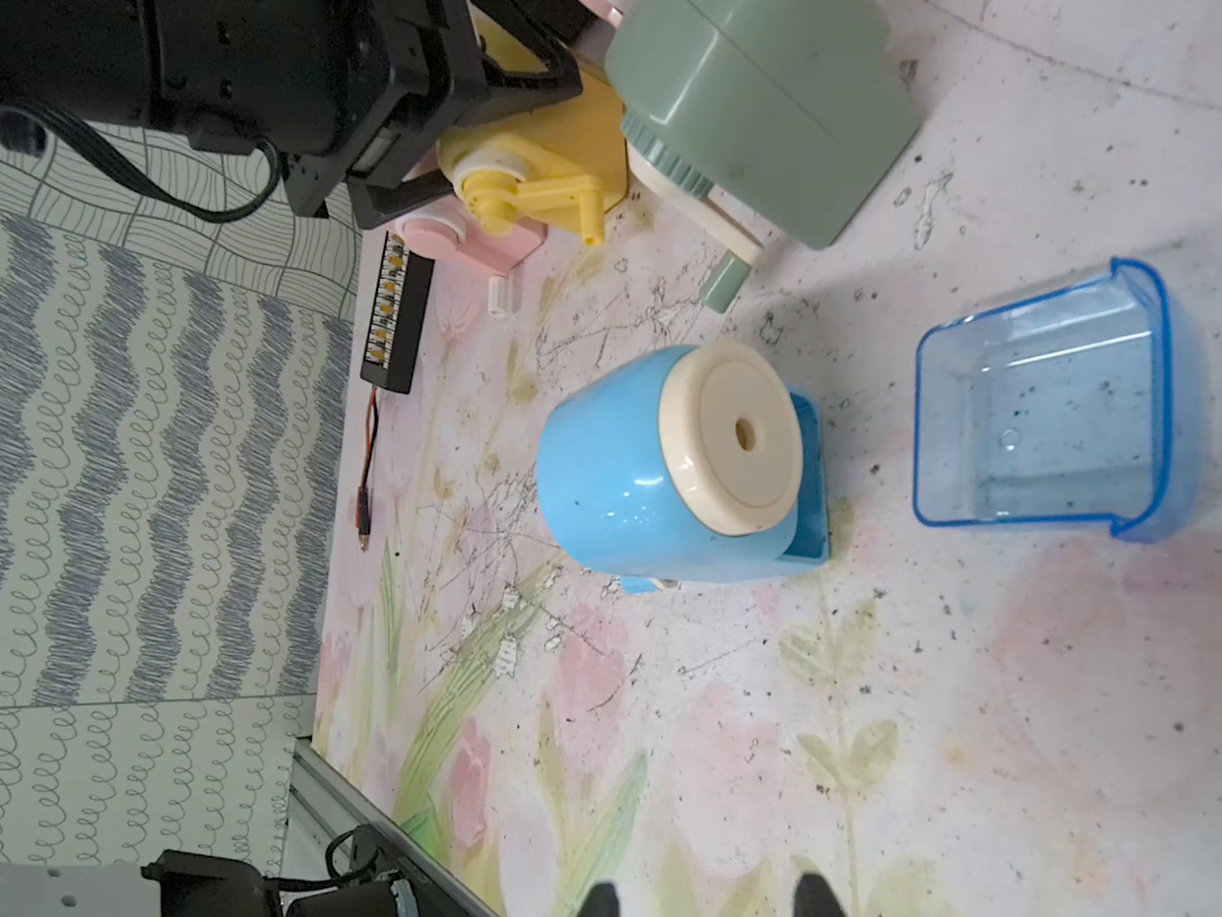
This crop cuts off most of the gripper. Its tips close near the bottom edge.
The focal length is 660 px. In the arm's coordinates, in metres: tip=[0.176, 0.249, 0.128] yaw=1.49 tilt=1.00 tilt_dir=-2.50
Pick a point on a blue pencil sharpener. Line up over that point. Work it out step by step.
Blue pencil sharpener: pixel (682, 450)
Spot straight below the gripper: (1018, 818)
Gap right in the image ≈ -0.040 m
Gap up in the image ≈ 0.084 m
Image right, in the arm's axes = (cos(yaw), sin(yaw)) = (cos(1.49), sin(1.49)) = (0.081, 0.997)
Image up, in the arm's axes = (-sin(yaw), cos(yaw)) = (-0.997, 0.081)
Move = gap right × image right + gap up × image up = -0.040 × (0.081, 0.997) + 0.084 × (-0.997, 0.081) = (-0.087, -0.033) m
Goal = tip + move = (0.176, 0.249) + (-0.087, -0.033) = (0.089, 0.216) m
Length of the move = √((-0.087)² + (-0.033)²) = 0.093 m
Lined up before the move (within 0.02 m)? 0.093 ≥ 0.02, so no
